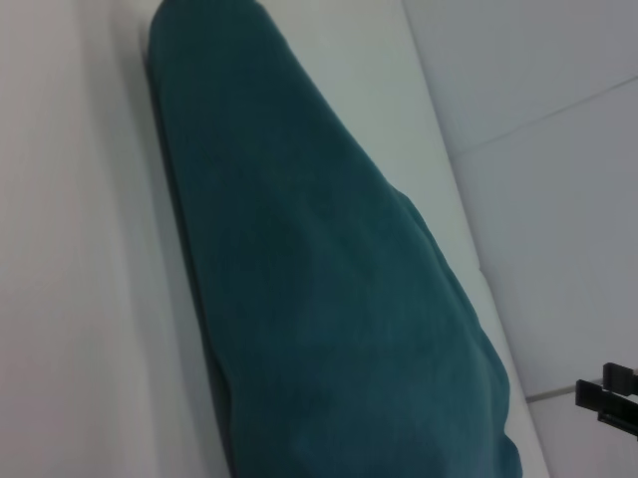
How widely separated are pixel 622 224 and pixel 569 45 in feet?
0.911

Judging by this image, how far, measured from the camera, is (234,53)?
0.241 meters

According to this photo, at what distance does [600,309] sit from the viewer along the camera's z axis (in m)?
0.760

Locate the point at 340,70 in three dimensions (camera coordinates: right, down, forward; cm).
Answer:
(2.5, -15.7, 55.0)

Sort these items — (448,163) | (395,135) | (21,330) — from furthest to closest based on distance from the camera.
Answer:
(448,163)
(395,135)
(21,330)

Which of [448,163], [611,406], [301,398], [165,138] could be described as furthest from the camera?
[448,163]

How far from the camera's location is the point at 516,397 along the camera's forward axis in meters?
0.732

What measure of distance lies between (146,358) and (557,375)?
2.244ft

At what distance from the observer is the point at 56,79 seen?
209mm

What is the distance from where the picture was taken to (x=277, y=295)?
0.216m

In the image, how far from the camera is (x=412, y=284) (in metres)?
0.243

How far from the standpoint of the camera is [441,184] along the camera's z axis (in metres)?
0.798

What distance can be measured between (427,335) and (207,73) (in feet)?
0.446

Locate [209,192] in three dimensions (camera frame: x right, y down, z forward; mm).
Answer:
(-39, -19, 230)

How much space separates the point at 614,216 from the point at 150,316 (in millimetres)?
724

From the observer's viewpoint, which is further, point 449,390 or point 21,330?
point 449,390

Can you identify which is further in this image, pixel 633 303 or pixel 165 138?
pixel 633 303

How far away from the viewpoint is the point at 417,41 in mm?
1020

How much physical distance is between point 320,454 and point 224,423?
0.039 m

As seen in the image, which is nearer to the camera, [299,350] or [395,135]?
[299,350]

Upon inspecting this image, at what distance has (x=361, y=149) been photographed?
24.0cm

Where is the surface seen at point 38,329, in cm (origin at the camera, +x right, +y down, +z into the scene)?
(-7.4, 2.3, 16.5)

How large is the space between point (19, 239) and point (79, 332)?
3.1 centimetres
